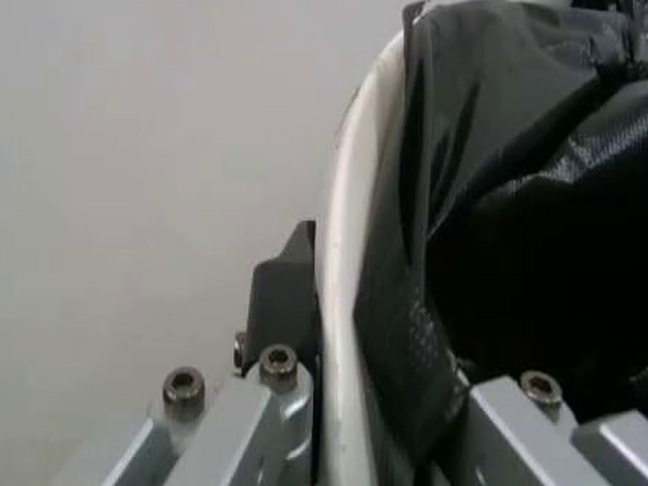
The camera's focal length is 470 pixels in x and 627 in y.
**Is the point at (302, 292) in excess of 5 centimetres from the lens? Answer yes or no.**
Yes

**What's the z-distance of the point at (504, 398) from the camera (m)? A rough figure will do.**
Approximately 0.08 metres

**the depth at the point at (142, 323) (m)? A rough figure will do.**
Approximately 0.42 metres

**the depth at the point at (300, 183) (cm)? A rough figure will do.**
Approximately 43 centimetres

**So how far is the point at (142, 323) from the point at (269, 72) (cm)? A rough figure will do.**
Approximately 21 centimetres

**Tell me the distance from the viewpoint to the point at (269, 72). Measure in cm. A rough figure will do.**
Approximately 39 centimetres

